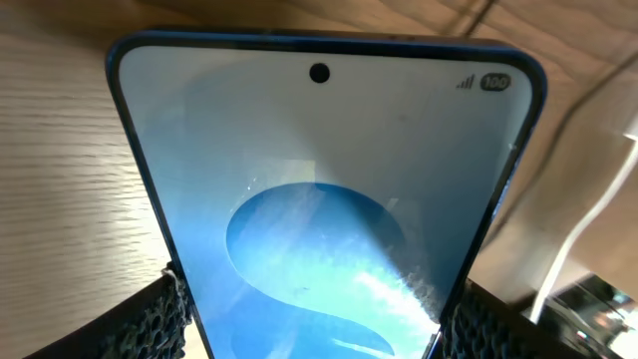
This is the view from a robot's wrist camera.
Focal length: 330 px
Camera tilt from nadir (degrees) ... 43
